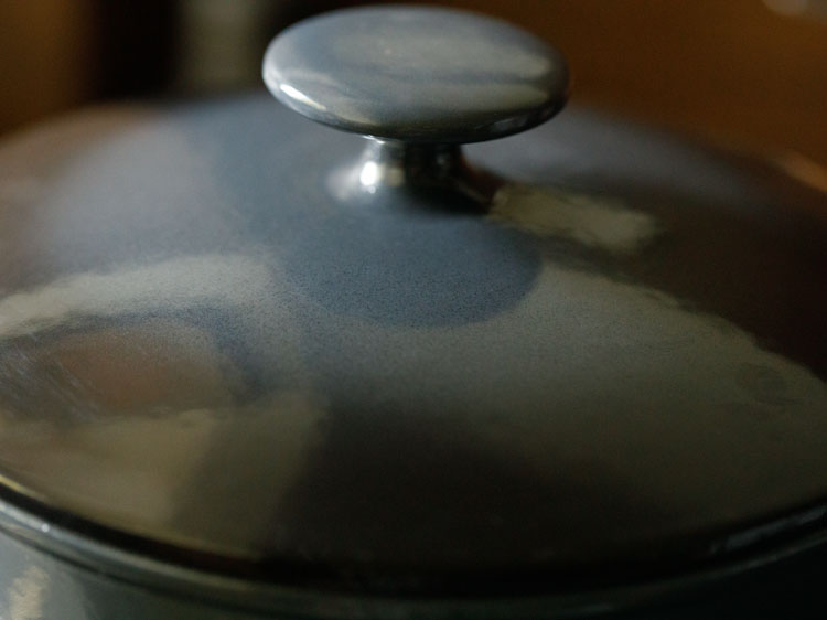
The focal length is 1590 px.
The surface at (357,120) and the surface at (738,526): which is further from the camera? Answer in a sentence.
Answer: Out of the surface at (357,120) and the surface at (738,526), the one further from the camera is the surface at (357,120).
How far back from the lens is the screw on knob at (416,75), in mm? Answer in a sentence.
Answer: The screw on knob at (416,75) is at a depth of 252 millimetres.
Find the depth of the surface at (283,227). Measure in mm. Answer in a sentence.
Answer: The distance between the lens and the surface at (283,227) is 255 millimetres.
